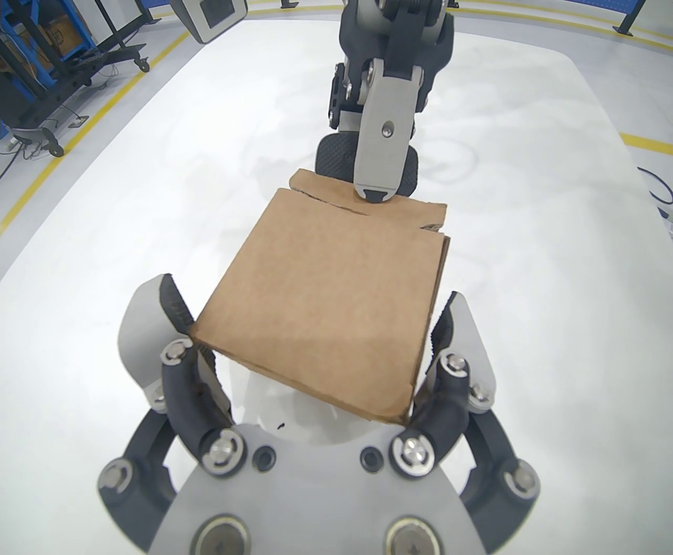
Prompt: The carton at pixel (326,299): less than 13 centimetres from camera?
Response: yes

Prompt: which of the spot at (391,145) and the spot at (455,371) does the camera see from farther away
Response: spot at (391,145)

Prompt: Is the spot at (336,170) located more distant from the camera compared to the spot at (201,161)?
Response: no

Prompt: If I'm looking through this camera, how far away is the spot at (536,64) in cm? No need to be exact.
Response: 34

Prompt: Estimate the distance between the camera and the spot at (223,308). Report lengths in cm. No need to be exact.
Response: 9

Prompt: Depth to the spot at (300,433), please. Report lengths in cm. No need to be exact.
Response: 14

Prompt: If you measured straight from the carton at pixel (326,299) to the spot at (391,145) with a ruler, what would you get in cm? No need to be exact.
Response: 7

